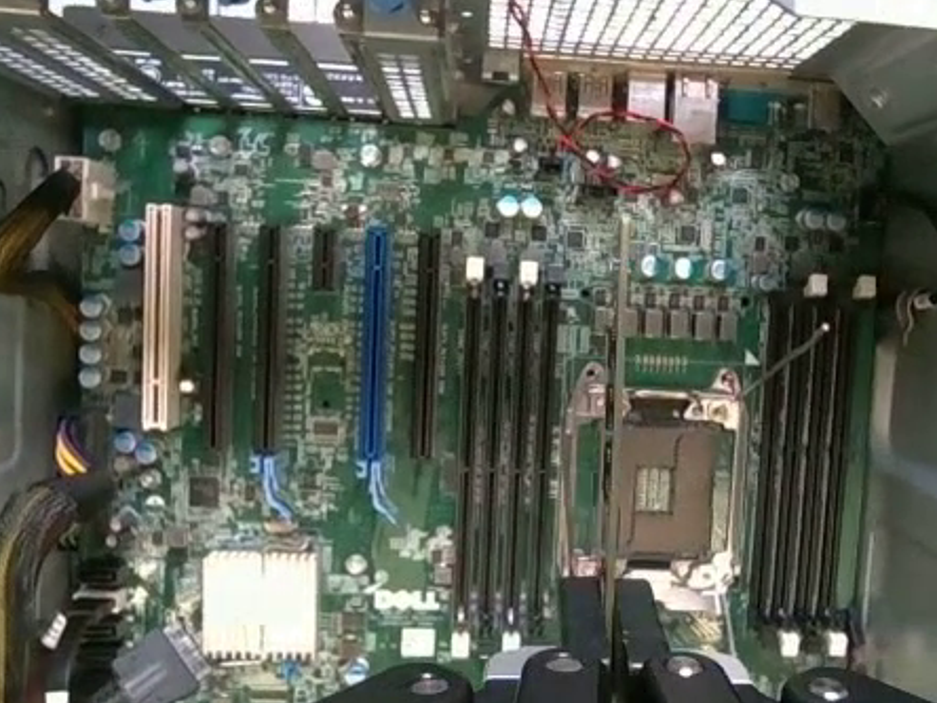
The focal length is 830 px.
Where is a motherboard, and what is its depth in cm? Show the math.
Pixel: (391, 359)
Endpoints: (100, 446), (862, 434)
Apparent span = √((862 − 100)² + (446 − 434)²) = 762 px
Physical span ≈ 31.2 cm
Distance = focal length × physical span ÷ apparent span = 830 × 31.2 ÷ 762 = 34.0 cm
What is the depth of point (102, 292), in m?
0.325
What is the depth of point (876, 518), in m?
0.351
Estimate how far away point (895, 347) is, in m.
0.338
